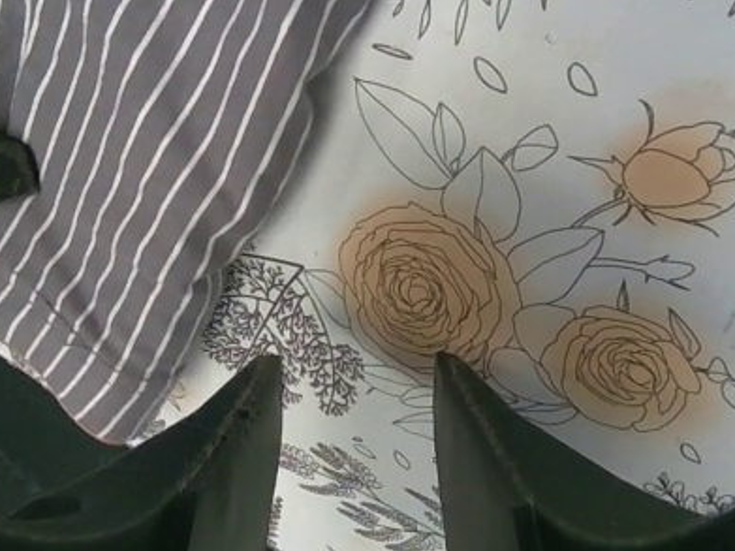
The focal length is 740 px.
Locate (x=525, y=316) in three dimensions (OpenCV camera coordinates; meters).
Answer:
(0.030, 0.008, 0.142)

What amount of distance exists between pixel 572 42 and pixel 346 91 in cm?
4.3

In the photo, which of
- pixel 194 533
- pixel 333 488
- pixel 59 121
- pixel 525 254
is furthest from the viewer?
pixel 333 488

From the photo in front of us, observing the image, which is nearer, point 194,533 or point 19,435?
point 194,533

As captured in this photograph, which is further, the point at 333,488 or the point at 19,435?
the point at 19,435

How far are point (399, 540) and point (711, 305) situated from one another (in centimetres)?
10.3

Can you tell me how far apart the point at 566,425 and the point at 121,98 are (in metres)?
0.112

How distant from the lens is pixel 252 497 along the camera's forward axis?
109mm

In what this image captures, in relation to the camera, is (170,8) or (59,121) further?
(59,121)

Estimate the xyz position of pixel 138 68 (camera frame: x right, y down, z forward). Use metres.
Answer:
(-0.045, -0.041, 0.145)

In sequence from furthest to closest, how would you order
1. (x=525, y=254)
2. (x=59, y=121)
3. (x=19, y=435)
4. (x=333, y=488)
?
(x=19, y=435) → (x=333, y=488) → (x=59, y=121) → (x=525, y=254)

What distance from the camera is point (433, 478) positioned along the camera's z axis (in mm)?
173

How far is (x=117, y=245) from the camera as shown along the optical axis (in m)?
0.165

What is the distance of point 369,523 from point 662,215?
0.113 metres

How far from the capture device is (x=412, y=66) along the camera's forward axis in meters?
0.132

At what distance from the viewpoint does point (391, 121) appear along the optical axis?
138mm

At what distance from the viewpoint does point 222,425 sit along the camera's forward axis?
102 mm

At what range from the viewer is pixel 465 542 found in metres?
0.103

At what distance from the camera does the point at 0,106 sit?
16.2 cm

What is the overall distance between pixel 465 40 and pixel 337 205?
4.4 cm

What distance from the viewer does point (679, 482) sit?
0.141 meters

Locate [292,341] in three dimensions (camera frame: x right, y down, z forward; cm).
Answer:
(-1.8, 1.6, 17.7)
